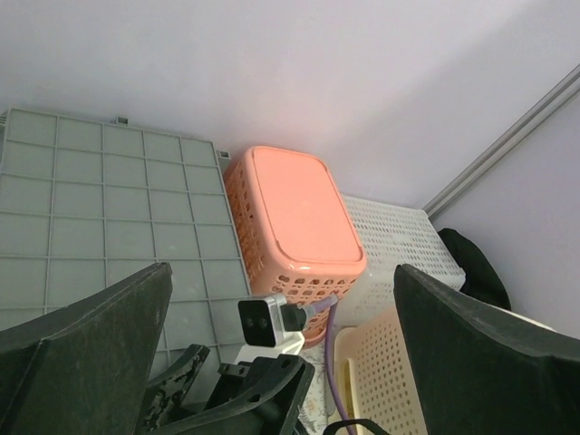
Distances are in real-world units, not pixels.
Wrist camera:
1. What is the Euclidean distance between the spot at pixel (263, 309) and the spot at pixel (439, 145)? A rough figure will do.
0.60 metres
2. The spot at pixel (416, 281) — depth? A rough figure will do.
0.12 metres
3. Tell me the distance from the camera to the spot at pixel (529, 271). A rough figure will do.
0.75 metres
4. Under 0.2 metres from the camera, the spot at pixel (263, 309)?
No
5. How much distance separates the camera from the spot at pixel (439, 145)? A rough figure will do.
0.78 metres
6. need distance the spot at pixel (529, 271) to the spot at pixel (204, 147)
A rough figure will do.
0.65 metres
7. How far does the spot at pixel (252, 60) lie from the point of view of this shot? A rough figure will do.
0.53 metres
